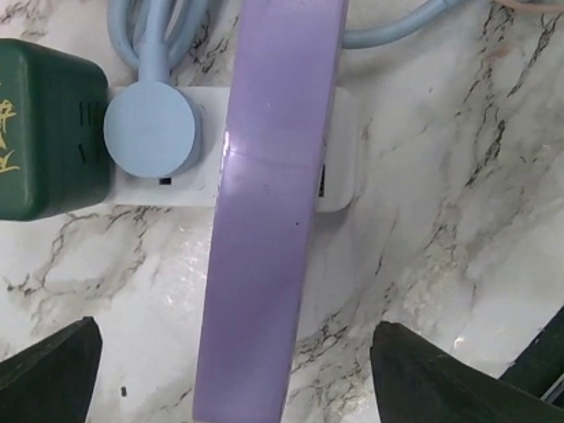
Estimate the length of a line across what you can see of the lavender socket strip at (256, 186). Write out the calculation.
True size: about 3.0 cm
Edge pixels: (221, 182), (316, 195)
Apparent size = sqrt((316 - 221)^2 + (195 - 182)^2) = 96 px
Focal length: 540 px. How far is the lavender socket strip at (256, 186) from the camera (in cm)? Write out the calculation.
Distance from the camera = focal length * true size / apparent size = 540 * 3.0 / 96 = 16.9 cm
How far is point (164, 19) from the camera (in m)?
0.198
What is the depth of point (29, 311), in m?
0.279
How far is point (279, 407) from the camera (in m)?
0.184
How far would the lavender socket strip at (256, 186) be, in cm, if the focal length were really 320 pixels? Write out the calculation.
Distance from the camera = focal length * true size / apparent size = 320 * 3.0 / 96 = 10.0 cm
